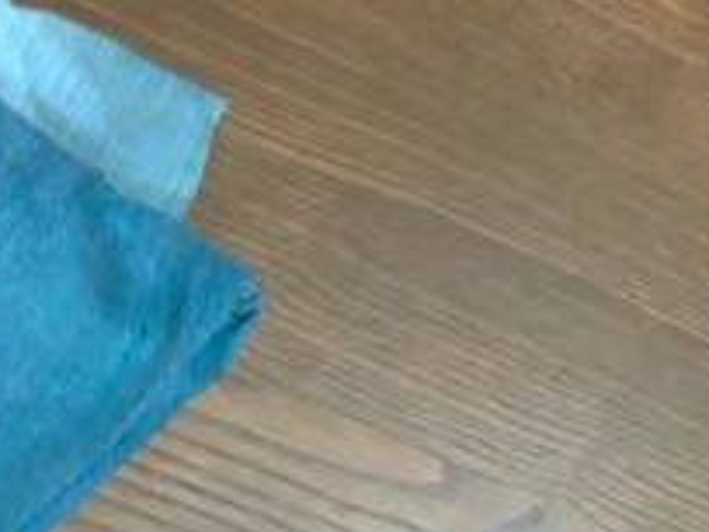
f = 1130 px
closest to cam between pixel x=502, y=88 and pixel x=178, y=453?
Pixel x=178, y=453 is in front.
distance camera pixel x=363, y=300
Around 41.6cm.
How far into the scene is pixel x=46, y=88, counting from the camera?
Approximately 37.9cm.
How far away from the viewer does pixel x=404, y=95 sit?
44.8cm.
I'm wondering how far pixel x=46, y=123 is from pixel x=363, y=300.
~11.7cm
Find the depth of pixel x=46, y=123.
The camera is 37.6cm from pixel x=46, y=123.
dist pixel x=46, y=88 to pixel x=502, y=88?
Just about 17.2cm.
